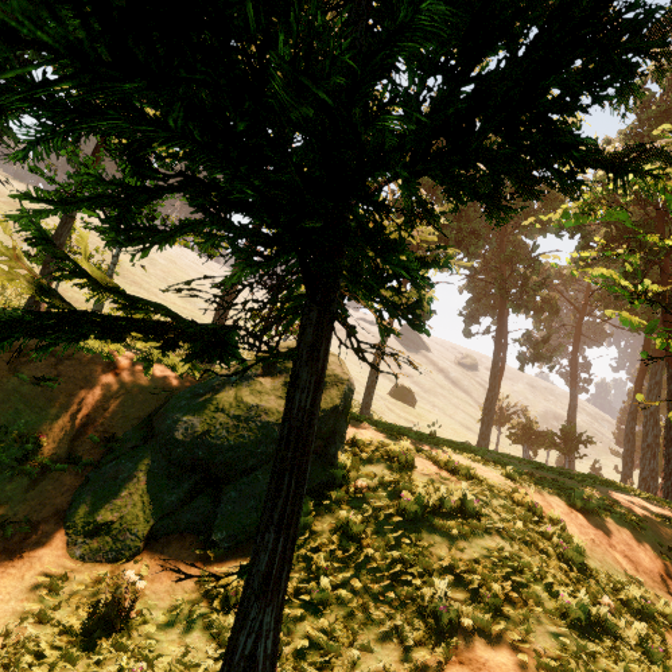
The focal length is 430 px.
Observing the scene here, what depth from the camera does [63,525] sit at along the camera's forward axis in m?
7.41

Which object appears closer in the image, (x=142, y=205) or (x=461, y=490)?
(x=142, y=205)

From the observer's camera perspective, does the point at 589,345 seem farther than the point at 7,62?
Yes

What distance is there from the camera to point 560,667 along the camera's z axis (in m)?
5.53

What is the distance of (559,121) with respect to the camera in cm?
478

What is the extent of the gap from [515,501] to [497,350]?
22.9 m

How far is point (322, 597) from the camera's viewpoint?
21.2 feet

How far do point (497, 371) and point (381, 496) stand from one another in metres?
25.3

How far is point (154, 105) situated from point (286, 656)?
624cm

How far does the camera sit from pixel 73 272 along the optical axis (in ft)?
14.5

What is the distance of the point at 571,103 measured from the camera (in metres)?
4.25

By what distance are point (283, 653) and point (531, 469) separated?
12.9 m

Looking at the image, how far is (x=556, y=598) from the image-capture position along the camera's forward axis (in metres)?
6.89

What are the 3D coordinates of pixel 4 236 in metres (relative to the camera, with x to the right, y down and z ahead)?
(-32.03, -9.69, 43.01)

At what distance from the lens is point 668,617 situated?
28.8 feet

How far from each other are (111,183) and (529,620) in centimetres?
750

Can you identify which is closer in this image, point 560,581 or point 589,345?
point 560,581

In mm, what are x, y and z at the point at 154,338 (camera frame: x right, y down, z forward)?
(-1986, 26, 4816)

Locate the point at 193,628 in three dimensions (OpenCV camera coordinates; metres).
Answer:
(-1.92, 3.95, 5.96)

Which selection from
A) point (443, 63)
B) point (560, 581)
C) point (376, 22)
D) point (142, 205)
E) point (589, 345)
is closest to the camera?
point (142, 205)

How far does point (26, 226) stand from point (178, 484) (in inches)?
221

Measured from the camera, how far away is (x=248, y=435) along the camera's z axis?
28.6 ft

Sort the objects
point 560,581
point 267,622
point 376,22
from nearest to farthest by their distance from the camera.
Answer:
1. point 267,622
2. point 376,22
3. point 560,581
